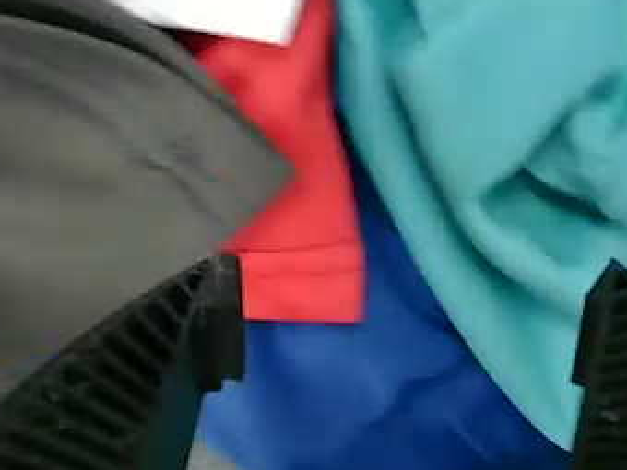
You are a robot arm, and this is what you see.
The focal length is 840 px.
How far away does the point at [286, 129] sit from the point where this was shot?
around 19.9 centimeters
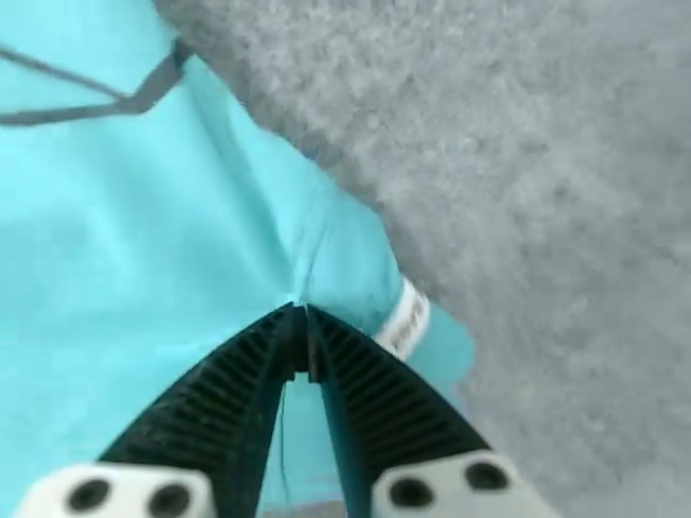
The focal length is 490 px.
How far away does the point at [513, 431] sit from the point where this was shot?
around 16.9 centimeters
